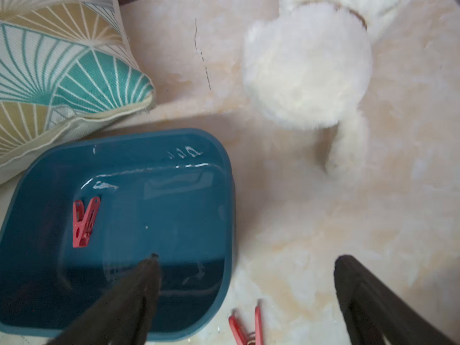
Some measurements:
### If I exchange the positions of the white plush toy and the red clothespin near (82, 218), which way does the red clothespin travel in this photo, left or right?
[a] left
[b] right
[b] right

### Reading the picture as a north-up map, is the red clothespin further south than the white plush toy?
[a] yes
[b] no
[a] yes

### If image x increased to the left instead, would the x of the white plush toy minus the x of the red clothespin be negative or positive?
[a] negative
[b] positive
[a] negative

### In a re-render with exponential distance fog, which would show weaker contrast, the red clothespin or the white plush toy?
[a] the white plush toy
[b] the red clothespin
[b] the red clothespin

### A gripper starting at the camera moves straight at a fixed speed. Which of the white plush toy or the red clothespin takes less time to reach?
[a] the white plush toy
[b] the red clothespin
[a] the white plush toy

